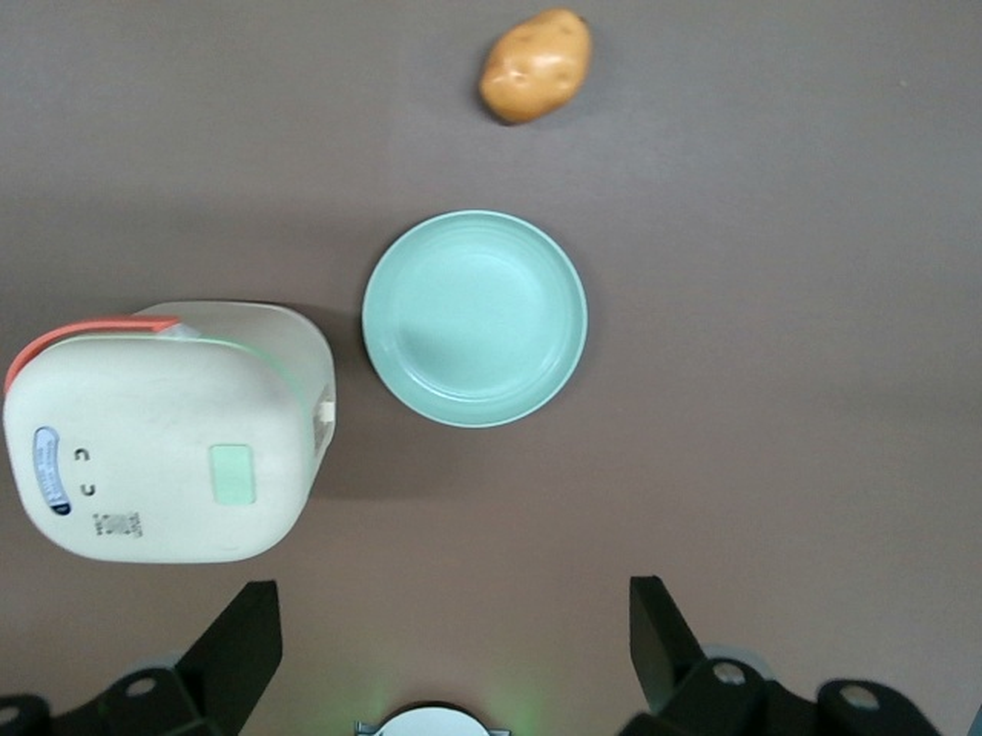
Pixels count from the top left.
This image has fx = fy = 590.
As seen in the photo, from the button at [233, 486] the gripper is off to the right.
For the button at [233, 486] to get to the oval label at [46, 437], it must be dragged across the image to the left.
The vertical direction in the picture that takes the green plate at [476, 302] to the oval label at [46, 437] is down.
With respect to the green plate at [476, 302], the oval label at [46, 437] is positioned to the left in the frame.
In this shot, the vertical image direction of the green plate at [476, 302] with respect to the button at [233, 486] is up.
